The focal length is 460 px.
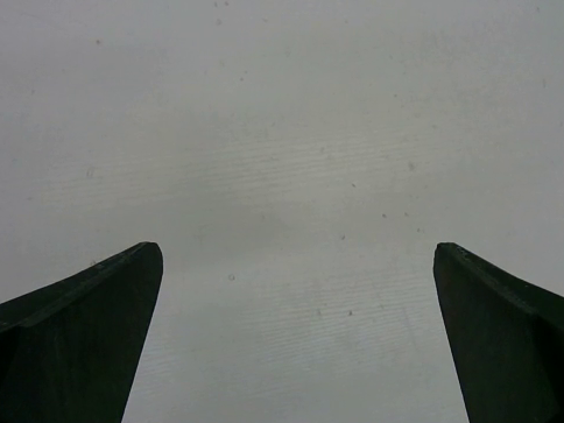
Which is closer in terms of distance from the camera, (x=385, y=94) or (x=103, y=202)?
(x=103, y=202)

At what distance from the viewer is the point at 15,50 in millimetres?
310

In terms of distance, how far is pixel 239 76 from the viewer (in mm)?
328

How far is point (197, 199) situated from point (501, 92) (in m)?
0.256

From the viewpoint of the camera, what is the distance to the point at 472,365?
11.4 cm

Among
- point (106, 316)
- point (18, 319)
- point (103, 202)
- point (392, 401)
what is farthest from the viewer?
point (392, 401)

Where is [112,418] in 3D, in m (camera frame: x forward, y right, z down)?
(0.118, -0.043, 0.052)

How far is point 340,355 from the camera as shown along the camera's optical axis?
0.329 m

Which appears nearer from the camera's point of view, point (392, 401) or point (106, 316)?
point (106, 316)

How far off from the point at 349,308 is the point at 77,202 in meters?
0.201

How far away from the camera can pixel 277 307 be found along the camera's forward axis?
1.065ft

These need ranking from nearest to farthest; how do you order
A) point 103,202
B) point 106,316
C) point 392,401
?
1. point 106,316
2. point 103,202
3. point 392,401

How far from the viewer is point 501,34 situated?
35.9 cm

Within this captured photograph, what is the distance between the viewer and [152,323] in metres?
0.313

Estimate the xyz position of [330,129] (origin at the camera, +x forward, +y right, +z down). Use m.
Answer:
(0.336, 0.036, -0.061)

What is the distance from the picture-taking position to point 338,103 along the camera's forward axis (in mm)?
337

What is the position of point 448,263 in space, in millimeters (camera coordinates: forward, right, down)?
(134, 50, 16)

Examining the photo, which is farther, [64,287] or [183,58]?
[183,58]

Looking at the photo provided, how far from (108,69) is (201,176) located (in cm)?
9.6

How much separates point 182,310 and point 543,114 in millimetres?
324

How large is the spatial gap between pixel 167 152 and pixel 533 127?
0.952ft

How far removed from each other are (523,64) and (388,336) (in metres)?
0.248

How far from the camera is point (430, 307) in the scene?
0.340 metres
